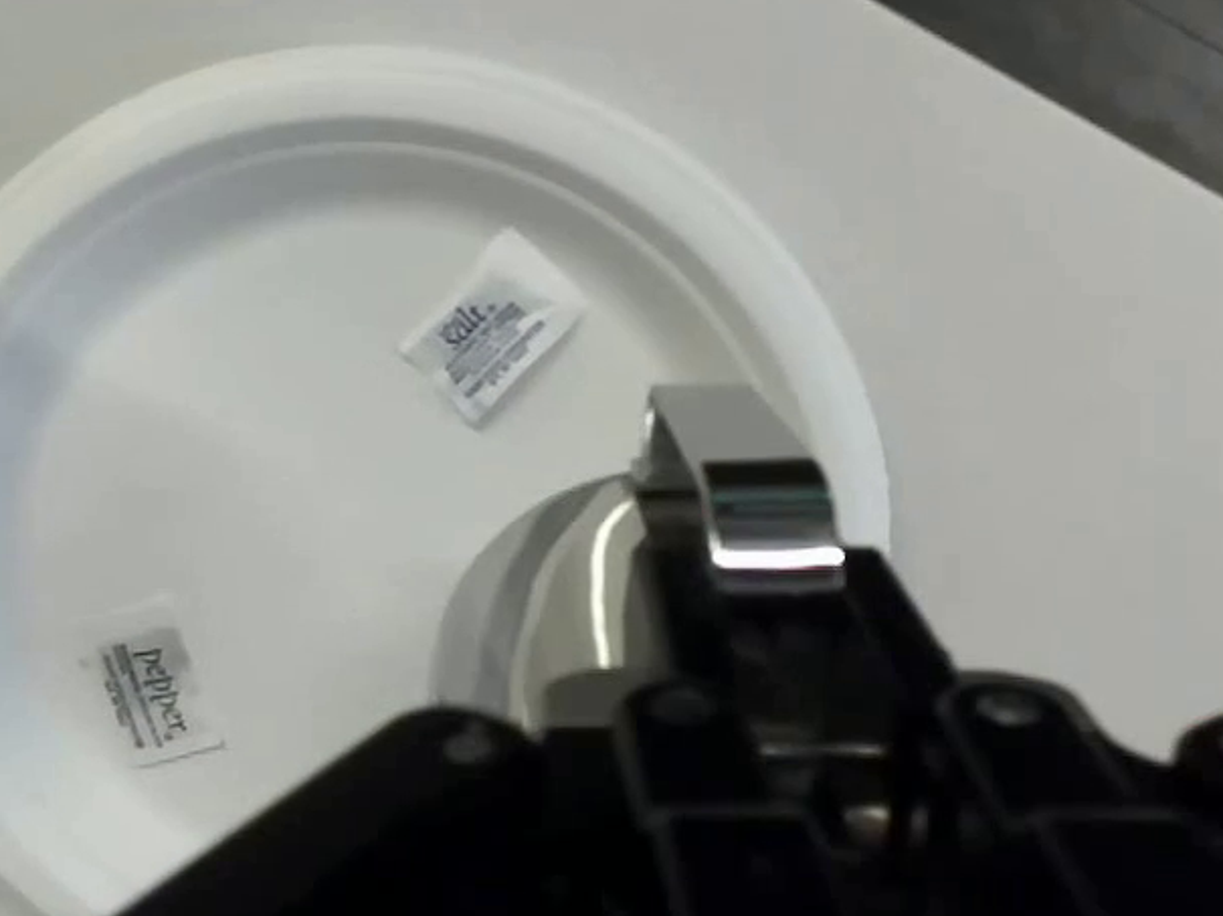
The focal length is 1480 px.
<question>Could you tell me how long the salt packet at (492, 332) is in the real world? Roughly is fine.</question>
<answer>4 cm.</answer>
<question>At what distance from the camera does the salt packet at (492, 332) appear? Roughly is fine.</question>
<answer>33 cm.</answer>
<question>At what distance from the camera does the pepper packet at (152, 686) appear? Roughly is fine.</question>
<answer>35 cm.</answer>
